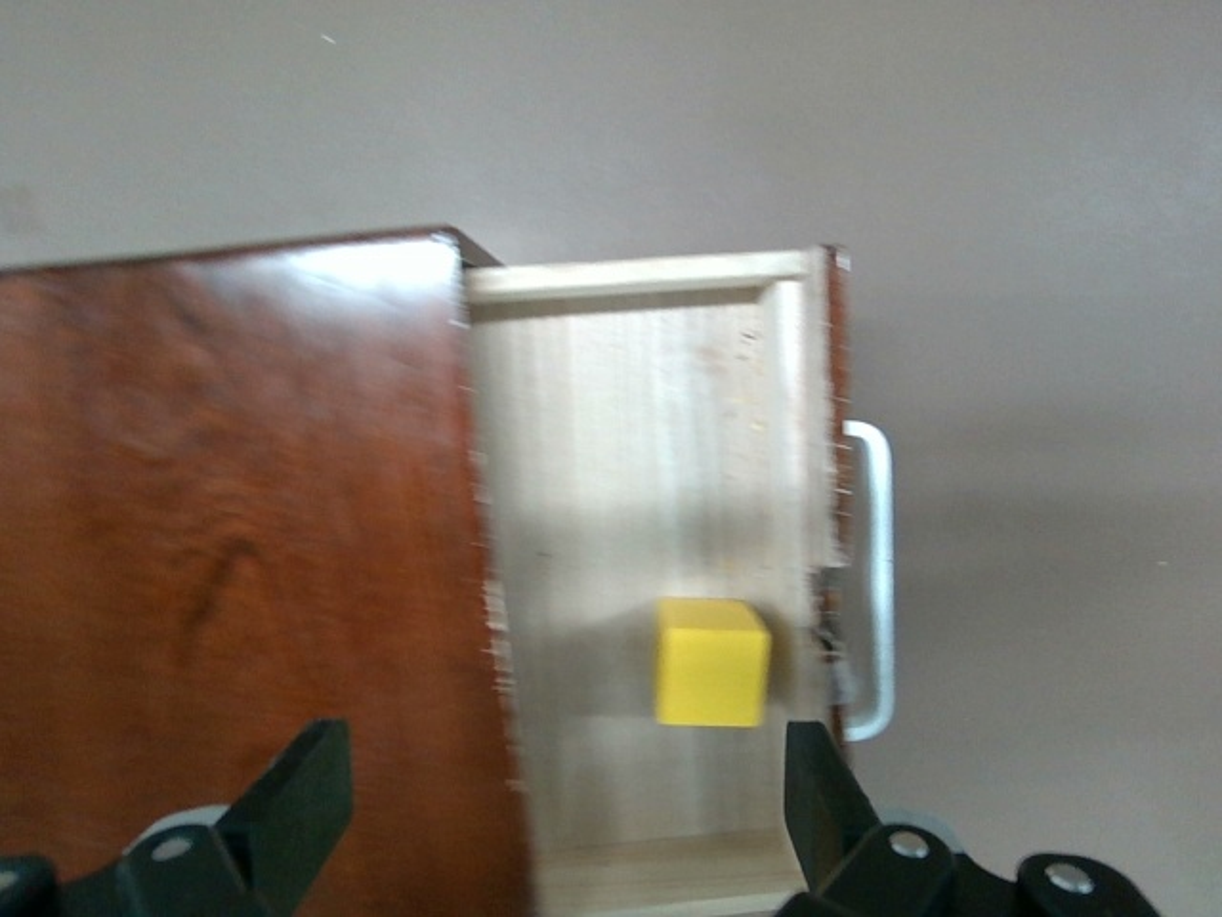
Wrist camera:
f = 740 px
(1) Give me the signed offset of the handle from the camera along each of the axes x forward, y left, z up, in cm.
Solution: [38.0, -13.8, -11.3]
